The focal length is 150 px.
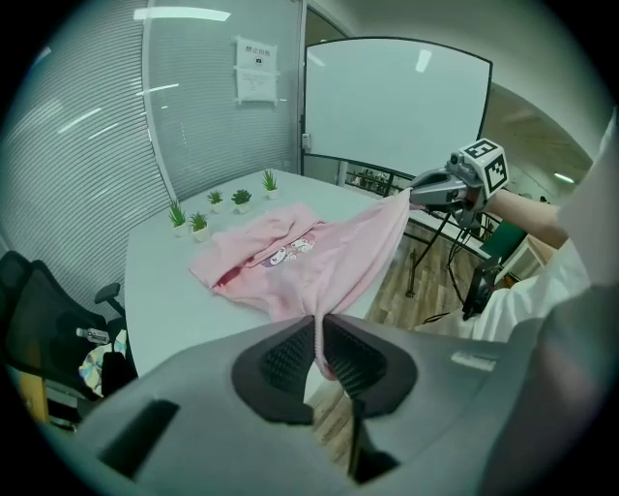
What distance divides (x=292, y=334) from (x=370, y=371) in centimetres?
4.9

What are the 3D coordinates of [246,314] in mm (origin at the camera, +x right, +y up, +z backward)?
(-138, -140, -264)

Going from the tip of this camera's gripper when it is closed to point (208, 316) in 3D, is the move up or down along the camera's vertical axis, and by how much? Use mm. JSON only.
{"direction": "down", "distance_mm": 97}

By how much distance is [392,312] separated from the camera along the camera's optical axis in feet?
3.066

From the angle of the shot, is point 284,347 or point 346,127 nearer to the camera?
point 284,347

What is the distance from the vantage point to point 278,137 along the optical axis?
102.3 cm

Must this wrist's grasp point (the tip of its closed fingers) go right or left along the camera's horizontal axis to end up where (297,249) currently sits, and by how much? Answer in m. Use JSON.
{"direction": "left", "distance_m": 0.054}

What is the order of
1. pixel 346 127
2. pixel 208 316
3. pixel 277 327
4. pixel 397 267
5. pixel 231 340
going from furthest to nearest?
pixel 397 267 > pixel 346 127 > pixel 208 316 > pixel 277 327 > pixel 231 340

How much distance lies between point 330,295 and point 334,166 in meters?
2.208

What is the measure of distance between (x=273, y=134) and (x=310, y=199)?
819 mm

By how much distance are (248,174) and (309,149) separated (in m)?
0.534

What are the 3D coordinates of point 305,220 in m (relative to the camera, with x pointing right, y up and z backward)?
(-0.031, 0.084, -0.486)

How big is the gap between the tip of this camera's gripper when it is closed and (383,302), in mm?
1087

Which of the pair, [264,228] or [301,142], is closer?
[264,228]

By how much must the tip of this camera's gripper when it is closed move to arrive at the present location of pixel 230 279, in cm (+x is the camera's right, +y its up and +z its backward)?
(-20.7, -2.9, -20.6)

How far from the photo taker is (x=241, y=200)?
499mm

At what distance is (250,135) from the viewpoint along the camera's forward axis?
84.1 cm

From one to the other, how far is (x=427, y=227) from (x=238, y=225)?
7.049 ft

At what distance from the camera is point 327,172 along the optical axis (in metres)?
1.905

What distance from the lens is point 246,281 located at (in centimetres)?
31.8

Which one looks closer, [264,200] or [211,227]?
[211,227]

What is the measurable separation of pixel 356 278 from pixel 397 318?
1.077 meters

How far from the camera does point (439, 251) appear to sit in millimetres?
1389

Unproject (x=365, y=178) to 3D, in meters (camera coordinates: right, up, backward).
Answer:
(0.825, 1.080, -2.184)

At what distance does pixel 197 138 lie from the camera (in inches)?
23.38

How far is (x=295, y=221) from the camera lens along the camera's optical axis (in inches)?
19.15

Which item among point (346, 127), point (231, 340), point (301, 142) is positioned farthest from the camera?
point (301, 142)
